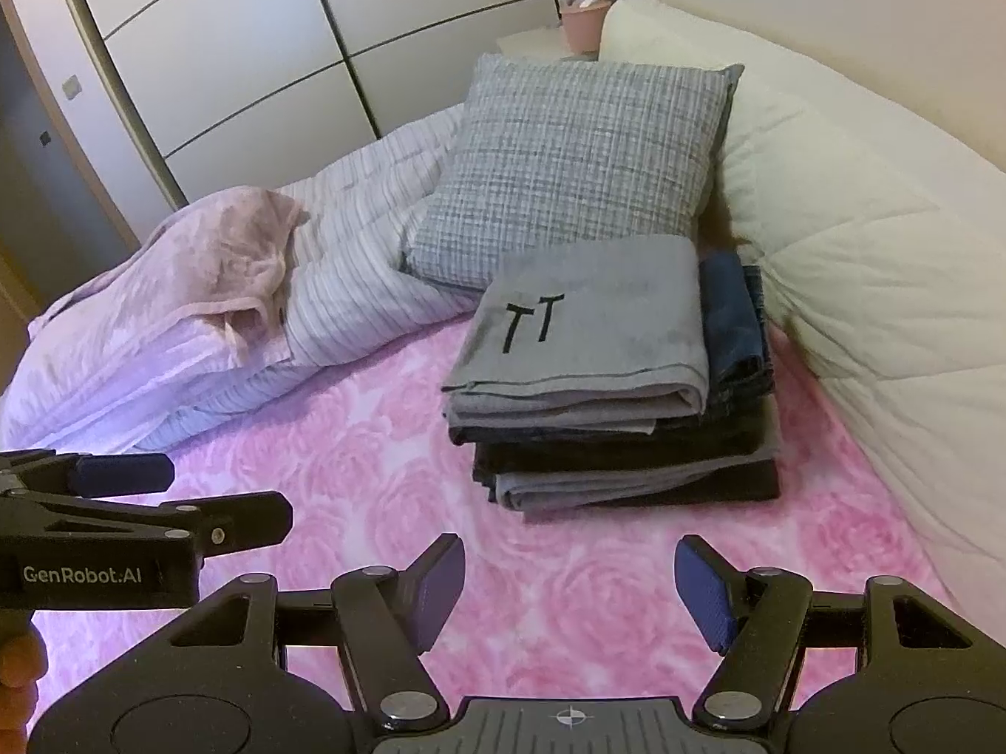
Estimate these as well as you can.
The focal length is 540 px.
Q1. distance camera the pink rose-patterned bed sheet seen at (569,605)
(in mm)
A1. 480

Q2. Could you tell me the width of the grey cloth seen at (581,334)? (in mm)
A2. 226

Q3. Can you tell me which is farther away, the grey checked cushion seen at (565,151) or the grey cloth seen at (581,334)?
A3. grey checked cushion

